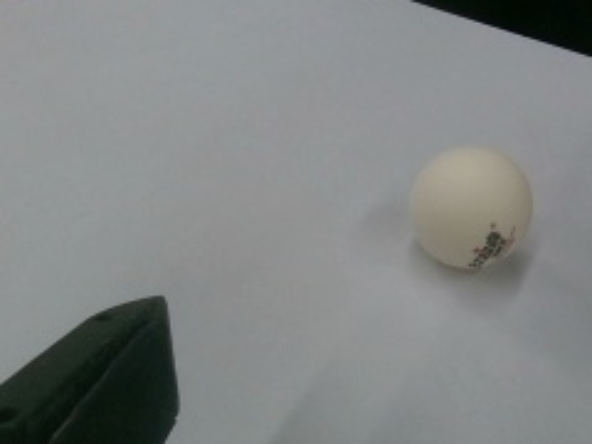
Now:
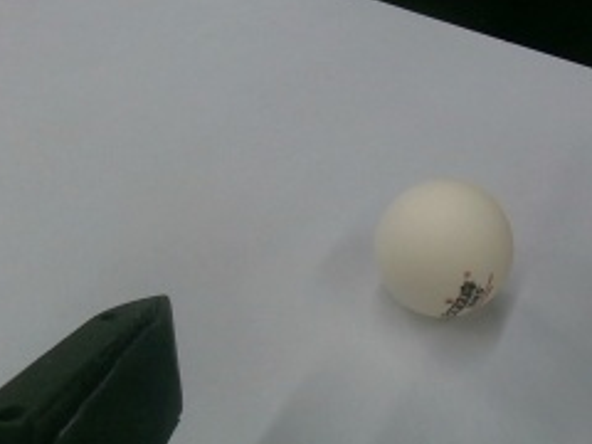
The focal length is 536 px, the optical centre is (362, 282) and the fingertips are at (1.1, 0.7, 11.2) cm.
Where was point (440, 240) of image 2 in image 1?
[469, 196]
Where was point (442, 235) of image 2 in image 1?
[471, 192]
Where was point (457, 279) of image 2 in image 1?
[484, 230]
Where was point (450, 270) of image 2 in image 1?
[477, 223]
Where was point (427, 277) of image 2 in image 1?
[457, 230]
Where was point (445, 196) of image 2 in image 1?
[474, 158]
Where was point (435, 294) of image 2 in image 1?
[463, 246]
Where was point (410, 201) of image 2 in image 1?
[442, 163]
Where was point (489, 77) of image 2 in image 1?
[506, 68]
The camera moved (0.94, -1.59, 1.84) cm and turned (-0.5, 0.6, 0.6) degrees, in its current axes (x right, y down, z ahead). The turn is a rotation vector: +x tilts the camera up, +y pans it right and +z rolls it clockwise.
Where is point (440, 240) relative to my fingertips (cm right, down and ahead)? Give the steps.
Match in image 1: (469, 196)
Lens distortion: small
Corrected for the turn = (469, 196) rotated by (0.5, -0.6, -0.6) degrees = (462, 190)
Disparity in y = 190 - 240 = -50 px
Pixels from centre = 190 - 282 = -92 px
Depth = (focal length × move down - pixels from centre × move ahead) / disparity = (536 × (-1.59) - (-92) × 1.84) / (-50) = (-852.24 - (-169.28)) / (-50) = -682.96 / (-50) = 13.7 cm
Right of the camera = (x - centre x) × depth / focal length = (440 - 362) × 13.7 / 536 = 2.0 cm
Down from the camera = (y - centre y) × depth / focal length = (240 - 282) × 13.7 / 536 = -1.1 cm
Offset = (right, down, depth) - fingertips = (2.0, -1.1, 13.7) - (1.1, 0.7, 11.2) = (0.9, -1.8, 2.5) cm
Between the fingers? no
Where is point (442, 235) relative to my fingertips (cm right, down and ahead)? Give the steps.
Match in image 1: (471, 192)
Lens distortion: small
Corrected for the turn = (471, 192) rotated by (0.5, -0.6, -0.6) degrees = (464, 186)
Disparity in y = 186 - 235 = -49 px
Pixels from centre = 186 - 282 = -96 px
Depth = (focal length × move down - pixels from centre × move ahead) / disparity = (536 × (-1.59) - (-96) × 1.84) / (-49) = (-852.24 - (-176.64)) / (-49) = -675.6 / (-49) = 13.8 cm
Right of the camera = (x - centre x) × depth / focal length = (442 - 362) × 13.8 / 536 = 2.1 cm
Down from the camera = (y - centre y) × depth / focal length = (235 - 282) × 13.8 / 536 = -1.2 cm
Offset = (right, down, depth) - fingertips = (2.1, -1.2, 13.8) - (1.1, 0.7, 11.2) = (1.0, -1.9, 2.6) cm
Between the fingers? no
